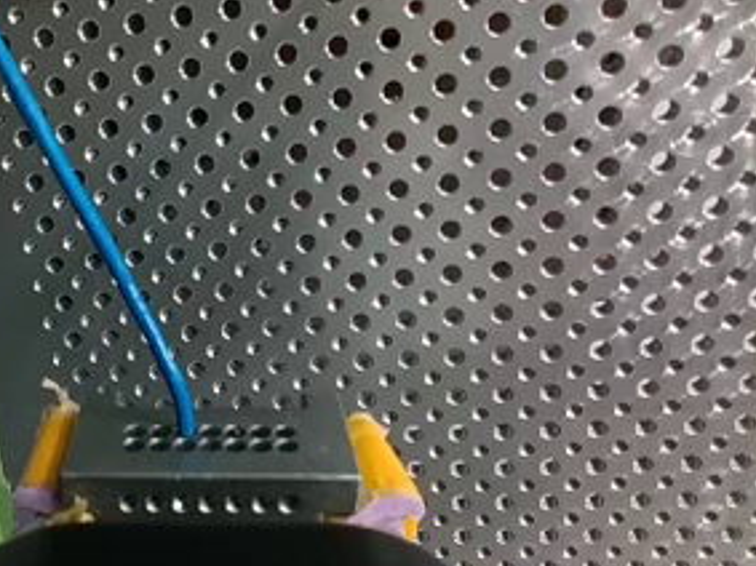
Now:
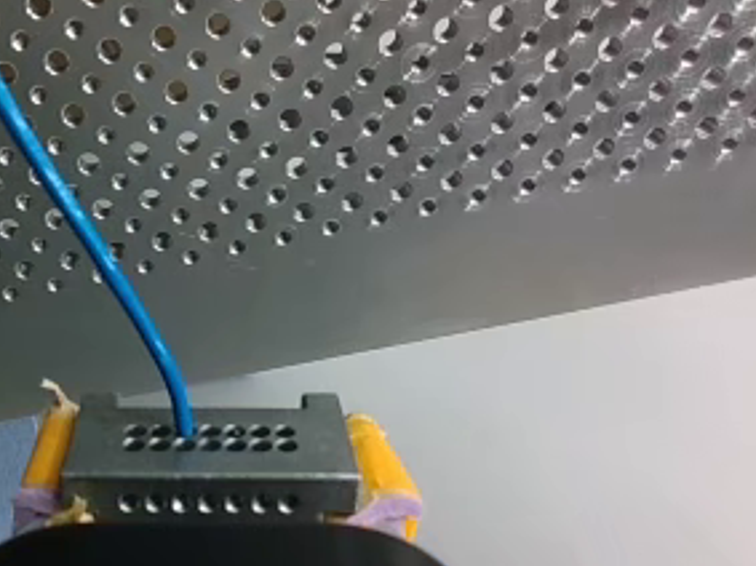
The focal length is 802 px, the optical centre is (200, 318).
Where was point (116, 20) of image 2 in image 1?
[469, 450]
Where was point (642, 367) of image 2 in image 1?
out of view
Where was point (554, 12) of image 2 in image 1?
out of view
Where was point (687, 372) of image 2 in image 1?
out of view
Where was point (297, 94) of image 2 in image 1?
[604, 520]
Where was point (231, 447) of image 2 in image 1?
on the gripper
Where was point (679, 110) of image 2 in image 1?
out of view
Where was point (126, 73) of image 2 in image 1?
[468, 484]
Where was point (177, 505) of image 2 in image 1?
moved
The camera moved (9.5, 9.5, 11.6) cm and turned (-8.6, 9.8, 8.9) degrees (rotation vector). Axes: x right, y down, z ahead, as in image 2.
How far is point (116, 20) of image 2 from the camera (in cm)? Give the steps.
Match in image 1: (469, 450)
Lens distortion: small
With the camera's turn undone = (469, 450) rotated by (8.6, -9.8, -8.9) degrees = (329, 295)
Parallax in y = 295 - 20 = 275 px
Pixels from centre = 295 - 318 = -23 px
Depth = (focal length * move down - pixels from centre * move ahead) / parallax = (802 * 9.5 - (-23) * 11.6) / 275 = (7619 - (-266.8)) / 275 = 7885.8 / 275 = 28.7 cm
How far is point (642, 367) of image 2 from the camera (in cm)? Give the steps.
Match in image 1: out of view, so can't triangulate
Estimated depth: about 38.6 cm
